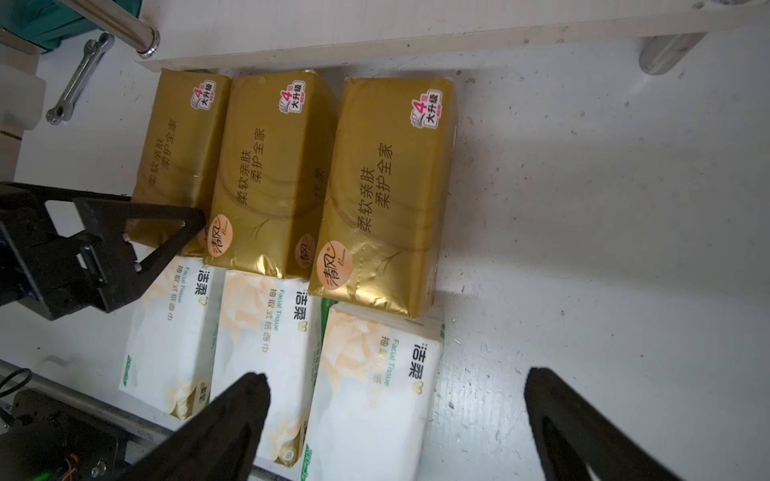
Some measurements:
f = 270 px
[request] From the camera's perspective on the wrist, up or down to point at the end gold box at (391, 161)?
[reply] up
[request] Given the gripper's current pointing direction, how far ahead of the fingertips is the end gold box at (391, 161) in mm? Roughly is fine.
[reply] 123
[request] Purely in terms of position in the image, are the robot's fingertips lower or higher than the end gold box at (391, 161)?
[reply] lower
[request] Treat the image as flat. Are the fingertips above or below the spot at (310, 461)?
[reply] above
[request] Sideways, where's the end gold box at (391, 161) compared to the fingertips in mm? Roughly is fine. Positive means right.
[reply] -1
